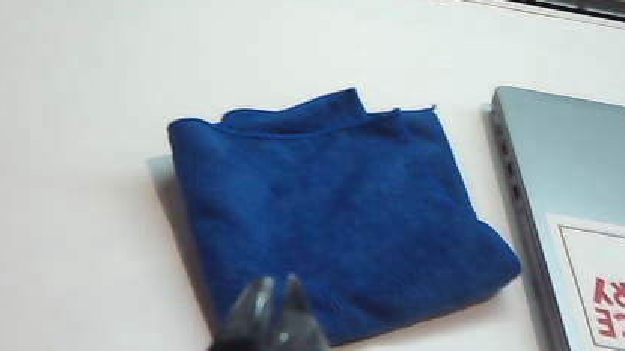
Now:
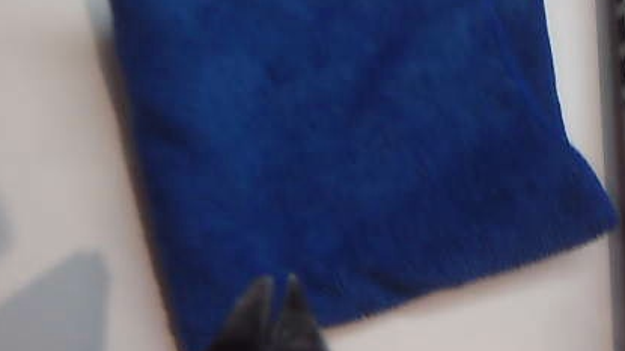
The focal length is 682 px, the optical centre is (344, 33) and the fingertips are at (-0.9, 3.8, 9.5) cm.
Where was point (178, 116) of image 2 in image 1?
[217, 202]
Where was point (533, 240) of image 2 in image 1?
[465, 275]
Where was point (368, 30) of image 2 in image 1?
[336, 168]
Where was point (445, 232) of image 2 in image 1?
[403, 275]
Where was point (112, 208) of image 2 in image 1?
[170, 275]
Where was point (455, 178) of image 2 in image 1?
[406, 246]
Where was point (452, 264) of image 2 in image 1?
[411, 292]
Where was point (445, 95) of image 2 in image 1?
[393, 203]
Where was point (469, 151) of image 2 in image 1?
[413, 233]
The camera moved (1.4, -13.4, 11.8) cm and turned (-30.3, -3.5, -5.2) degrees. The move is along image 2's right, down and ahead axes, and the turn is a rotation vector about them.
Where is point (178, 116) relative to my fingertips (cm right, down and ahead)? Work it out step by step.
Match in image 1: (217, 202)
Lens distortion: small
Corrected for the turn = (217, 202) rotated by (30.3, 3.5, 5.2) degrees = (261, -178)
Parallax in y = -178 − 116 = -294 px
Pixels from centre = -178 − 33 = -211 px
Depth = (focal length × move down − pixels from centre × move ahead) ÷ parallax = (682 × (-13.4) − (-211) × 11.8) ÷ (-294) = (-9138.8 − (-2489.8)) ÷ (-294) = -6649 ÷ (-294) = 22.6 cm
Right of the camera = (x − centre x) × depth ÷ focal length = (178 − 344) × 22.6 ÷ 682 = -5.5 cm
Down from the camera = (y − centre y) × depth ÷ focal length = (116 − 33) × 22.6 ÷ 682 = 2.8 cm
Offset = (right, down, depth) − fingertips = (-5.5, 2.8, 22.6) − (-0.9, 3.8, 9.5) = (-4.6, -1.0, 13.1) cm
Between the fingers? no
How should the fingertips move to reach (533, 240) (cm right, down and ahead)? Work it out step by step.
Match in image 1: (465, 275)
Lens distortion: small
Corrected for the turn = (465, 275) rotated by (30.3, 3.5, 5.2) degrees = (497, -84)
Parallax in y = -84 − 240 = -324 px
Pixels from centre = -84 − 33 = -117 px
Depth = (focal length × move down − pixels from centre × move ahead) ÷ parallax = (682 × (-13.4) − (-117) × 11.8) ÷ (-324) = (-9138.8 − (-1380.6)) ÷ (-324) = -7758.2 ÷ (-324) = 23.9 cm
Right of the camera = (x − centre x) × depth ÷ focal length = (533 − 344) × 23.9 ÷ 682 = 6.6 cm
Down from the camera = (y − centre y) × depth ÷ focal length = (240 − 33) × 23.9 ÷ 682 = 7.3 cm
Offset = (right, down, depth) − fingertips = (6.6, 7.3, 23.9) − (-0.9, 3.8, 9.5) = (7.5, 3.5, 14.4) cm
Between the fingers? no
